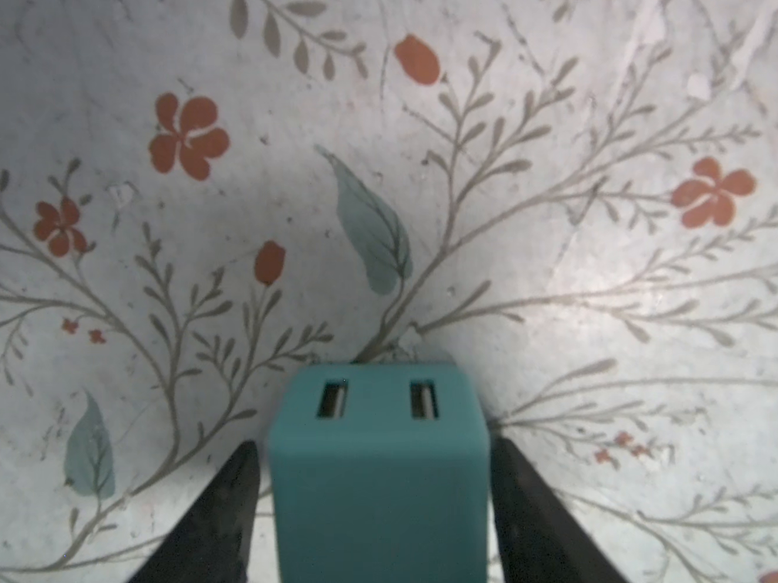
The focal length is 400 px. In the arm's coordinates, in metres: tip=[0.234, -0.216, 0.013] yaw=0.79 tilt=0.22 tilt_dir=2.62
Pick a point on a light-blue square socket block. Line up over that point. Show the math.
Light-blue square socket block: pixel (378, 478)
Going straight down, the gripper lands at: (370, 466)
Offset right in the image ≈ 0.002 m
Offset up in the image ≈ 0.018 m (measured in the arm's xy plane; from this camera angle, the point appears below the landing spot)
Image right, in the arm's axes = (cos(yaw), sin(yaw)) = (cos(0.79), sin(0.79)) = (0.704, 0.710)
Image up, in the arm's axes = (-sin(yaw), cos(yaw)) = (-0.710, 0.704)
Move = offset right × image right + offset up × image up = 0.002 × (0.704, 0.710) + 0.018 × (-0.710, 0.704) = (-0.011, 0.014) m
Goal = tip + move = (0.234, -0.216) + (-0.011, 0.014) = (0.223, -0.202) m
Length of the move = √((-0.011)² + 0.014²) = 0.018 m
Already lined up (within 0.02 m)? 0.018 < 0.02, so yes
